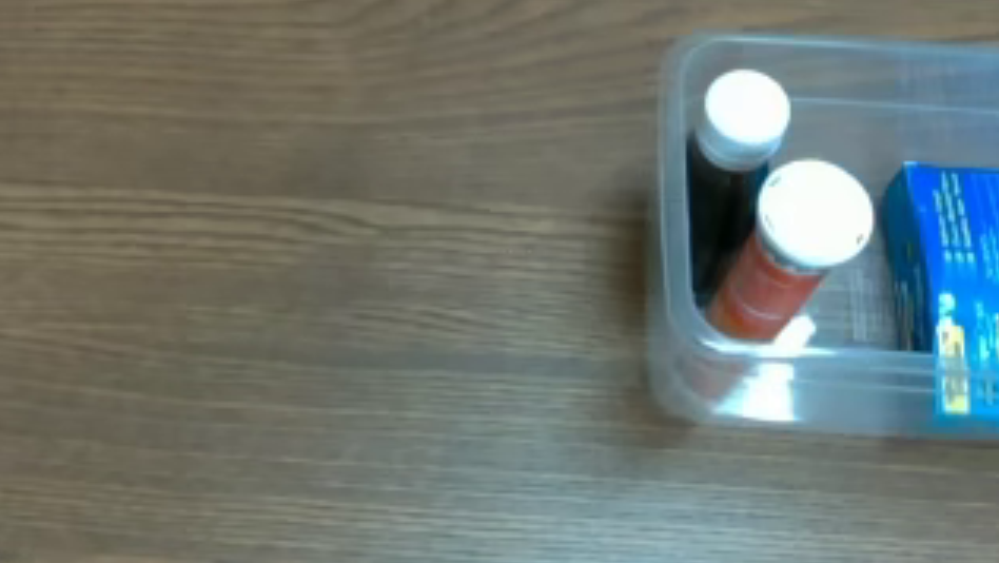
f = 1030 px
Scanning the photo from its right edge to its left, does the centre come after or before the white cap at column 747, row 109? Return JSON. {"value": "after"}
If the white cap at column 747, row 109 rested centered on top of the blue box at column 991, row 232, would it hide the blue box at column 991, row 232 from a camera looking straight down? Return JSON. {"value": "no"}
If the image were cropped to keep only x >= width / 2, would the blue box at column 991, row 232 be cut out? Return JSON. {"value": "no"}
Photographed from the same distance, which would take up fewer pixels in the image, the white cap at column 747, row 109 or the blue box at column 991, row 232? Return JSON. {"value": "the white cap"}
